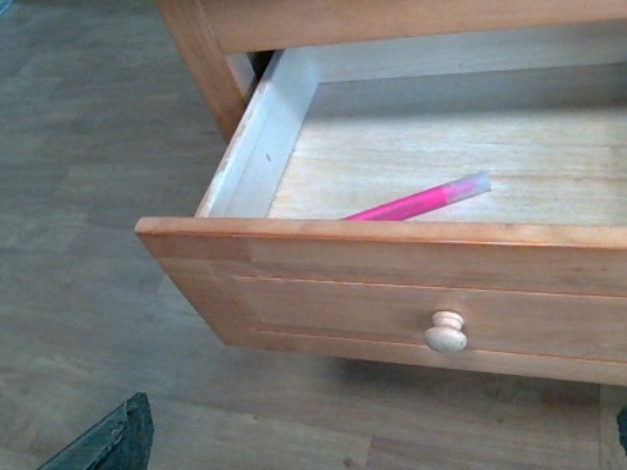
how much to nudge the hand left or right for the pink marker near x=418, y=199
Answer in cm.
5.7 centimetres to the right
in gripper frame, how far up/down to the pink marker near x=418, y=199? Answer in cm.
9.3 centimetres down
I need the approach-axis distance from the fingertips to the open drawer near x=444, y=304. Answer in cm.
20.3 centimetres
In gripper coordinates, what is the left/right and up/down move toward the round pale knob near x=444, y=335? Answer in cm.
5.6 centimetres to the right / 11.9 centimetres down
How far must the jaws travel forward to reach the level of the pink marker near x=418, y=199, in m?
0.326 metres
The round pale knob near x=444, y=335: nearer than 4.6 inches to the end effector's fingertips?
Nope
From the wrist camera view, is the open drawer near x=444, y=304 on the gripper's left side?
Nope
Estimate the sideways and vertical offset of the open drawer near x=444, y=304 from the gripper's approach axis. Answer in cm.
5.7 centimetres to the right / 10.7 centimetres down
